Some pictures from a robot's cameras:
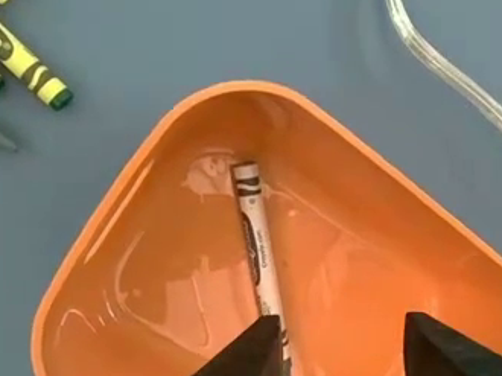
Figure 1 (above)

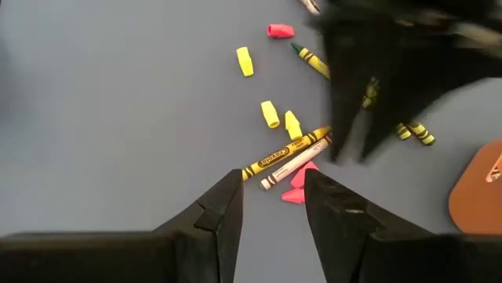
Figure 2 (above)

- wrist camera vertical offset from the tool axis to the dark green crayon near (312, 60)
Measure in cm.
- 4.4 cm up
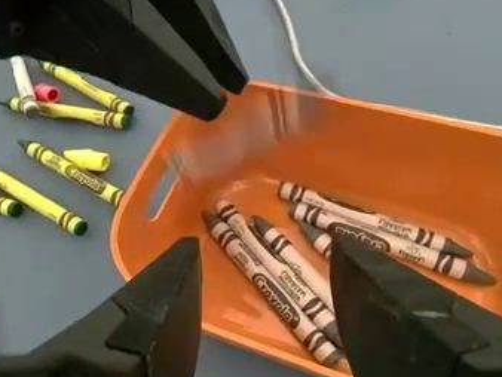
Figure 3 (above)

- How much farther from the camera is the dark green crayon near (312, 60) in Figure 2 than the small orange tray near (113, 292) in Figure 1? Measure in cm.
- 5.2 cm
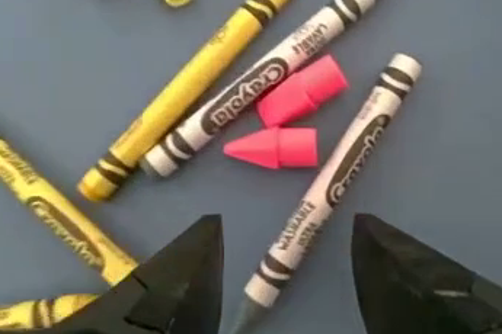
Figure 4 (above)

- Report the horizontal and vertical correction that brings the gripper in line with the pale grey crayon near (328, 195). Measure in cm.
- 1.1 cm to the right / 0.2 cm up
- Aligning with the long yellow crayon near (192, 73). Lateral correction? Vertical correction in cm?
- 2.6 cm to the left / 3.2 cm up
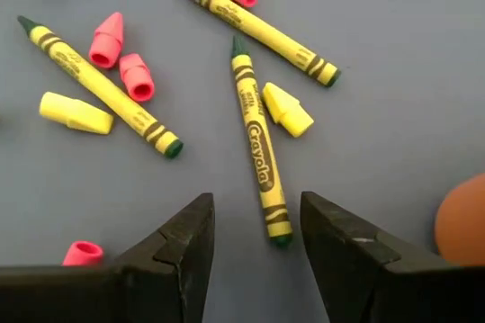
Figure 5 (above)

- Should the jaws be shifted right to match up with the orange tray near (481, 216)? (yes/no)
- yes
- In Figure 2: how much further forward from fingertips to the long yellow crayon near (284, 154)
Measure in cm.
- about 10.0 cm
